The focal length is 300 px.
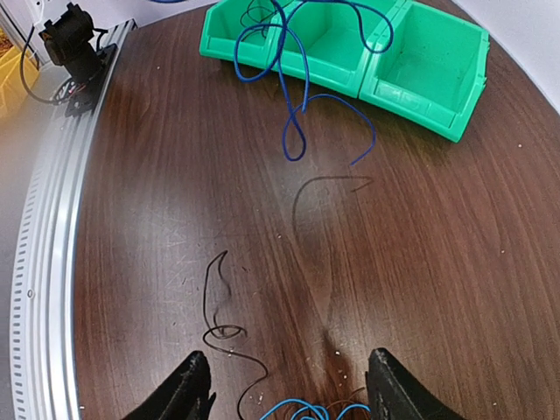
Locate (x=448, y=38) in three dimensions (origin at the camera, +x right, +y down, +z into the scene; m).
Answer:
(0.225, -0.232, 0.319)

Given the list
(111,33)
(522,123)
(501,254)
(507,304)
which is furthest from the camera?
(111,33)

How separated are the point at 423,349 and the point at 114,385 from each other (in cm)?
29.2

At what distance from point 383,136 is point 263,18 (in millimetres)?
296

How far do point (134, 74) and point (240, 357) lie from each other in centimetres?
45.9

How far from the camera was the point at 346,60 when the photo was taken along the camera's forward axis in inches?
14.59

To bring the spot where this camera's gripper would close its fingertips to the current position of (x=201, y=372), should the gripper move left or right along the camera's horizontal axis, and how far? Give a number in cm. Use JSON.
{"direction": "left", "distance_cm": 2.8}

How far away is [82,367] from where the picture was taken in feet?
0.761

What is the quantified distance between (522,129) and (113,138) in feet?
1.855

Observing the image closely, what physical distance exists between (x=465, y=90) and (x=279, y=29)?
0.753ft

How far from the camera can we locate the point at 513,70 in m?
0.352

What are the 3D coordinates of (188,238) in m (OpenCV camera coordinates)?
(-0.095, 0.030, 0.284)

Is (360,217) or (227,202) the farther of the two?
(227,202)

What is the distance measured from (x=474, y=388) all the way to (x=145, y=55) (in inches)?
25.91

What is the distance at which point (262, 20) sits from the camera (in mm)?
422

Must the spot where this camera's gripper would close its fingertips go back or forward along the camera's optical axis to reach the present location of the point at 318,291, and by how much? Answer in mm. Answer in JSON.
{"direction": "forward", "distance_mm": 157}

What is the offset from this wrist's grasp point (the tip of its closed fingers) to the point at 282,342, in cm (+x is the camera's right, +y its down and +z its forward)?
(-0.3, 5.9, 14.1)

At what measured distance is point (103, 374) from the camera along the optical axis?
0.229 metres

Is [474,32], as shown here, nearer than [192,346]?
No

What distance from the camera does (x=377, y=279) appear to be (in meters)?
0.248

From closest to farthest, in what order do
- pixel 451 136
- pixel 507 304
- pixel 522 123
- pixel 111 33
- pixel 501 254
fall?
pixel 507 304, pixel 501 254, pixel 451 136, pixel 522 123, pixel 111 33

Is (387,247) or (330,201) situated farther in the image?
(330,201)

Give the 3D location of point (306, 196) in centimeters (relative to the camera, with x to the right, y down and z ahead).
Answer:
(2.2, -1.1, 29.0)

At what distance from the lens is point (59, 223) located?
31.1cm

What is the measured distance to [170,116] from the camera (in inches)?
14.31

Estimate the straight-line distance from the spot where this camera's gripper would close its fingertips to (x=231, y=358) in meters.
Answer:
0.165

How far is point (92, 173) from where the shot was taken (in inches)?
13.36
